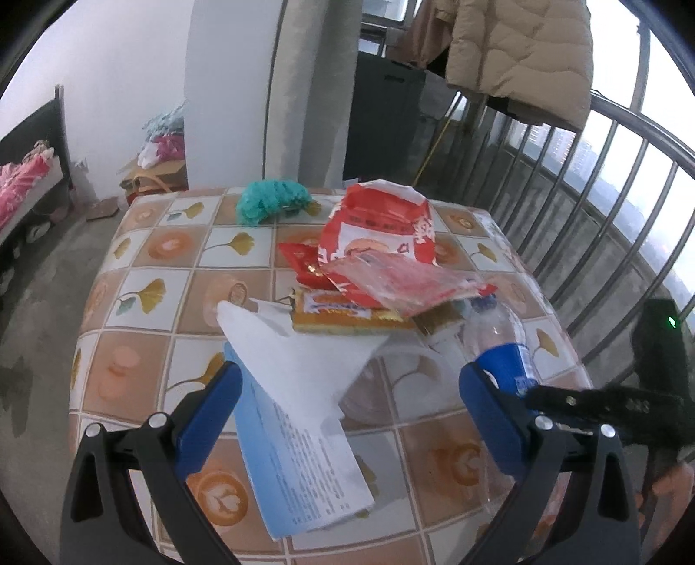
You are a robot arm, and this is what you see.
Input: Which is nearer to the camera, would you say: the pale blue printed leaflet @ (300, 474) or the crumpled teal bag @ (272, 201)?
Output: The pale blue printed leaflet
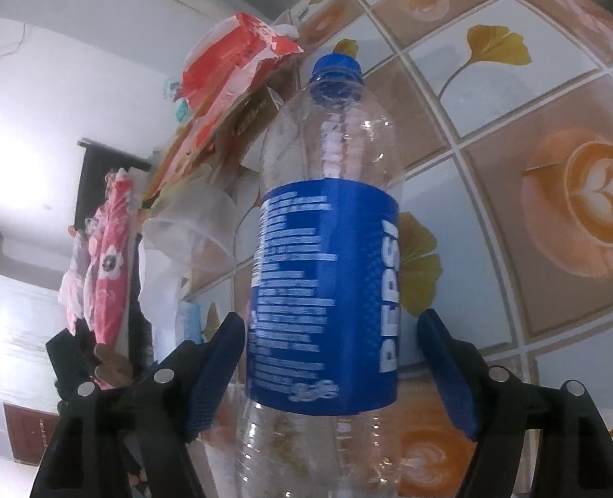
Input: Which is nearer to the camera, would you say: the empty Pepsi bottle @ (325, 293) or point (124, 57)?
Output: The empty Pepsi bottle @ (325, 293)
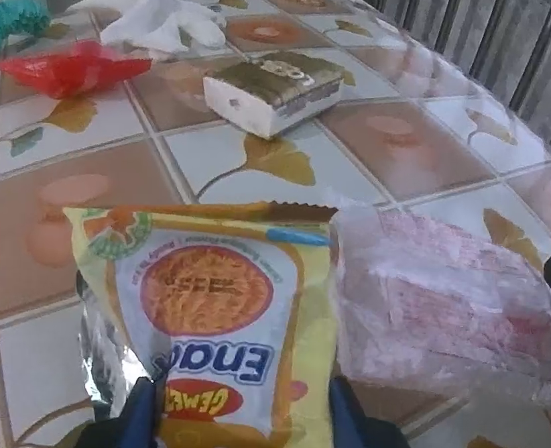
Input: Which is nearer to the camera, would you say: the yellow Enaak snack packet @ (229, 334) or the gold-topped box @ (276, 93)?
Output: The yellow Enaak snack packet
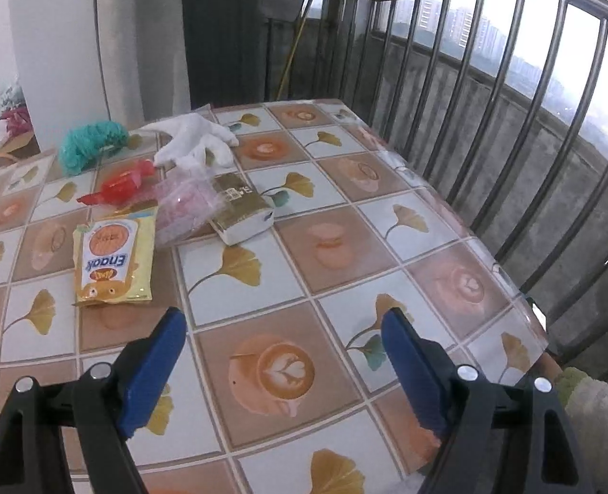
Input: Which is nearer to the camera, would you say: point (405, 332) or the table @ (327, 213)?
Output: Point (405, 332)
